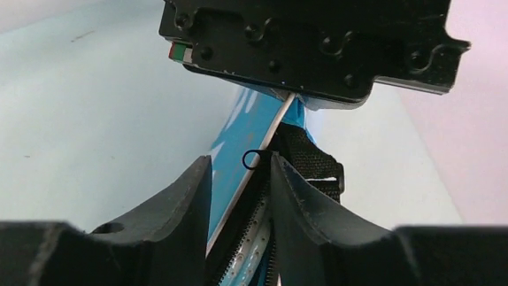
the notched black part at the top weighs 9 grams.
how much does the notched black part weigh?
it weighs 9 grams.

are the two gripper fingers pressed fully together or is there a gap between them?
there's a gap

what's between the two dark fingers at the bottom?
some black and blue strip-like material is between the fingers.

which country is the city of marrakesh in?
marrakesh is in morocco.

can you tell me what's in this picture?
it's a close-up from a gripper camera, with two dark fingers at the bottom, a notched black part at the top, and some blue and black strips between them against a pale background.

